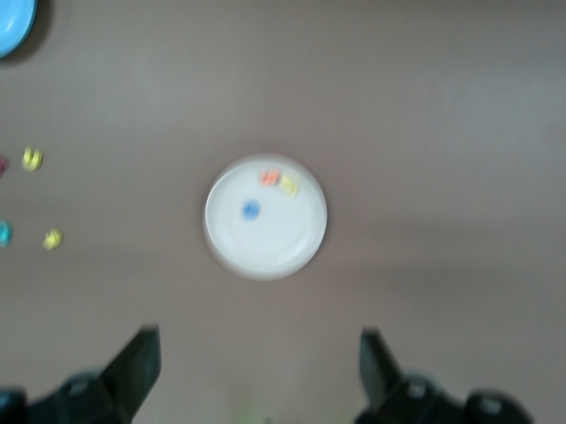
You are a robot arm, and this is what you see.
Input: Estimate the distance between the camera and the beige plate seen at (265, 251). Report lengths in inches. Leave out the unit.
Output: 23.3
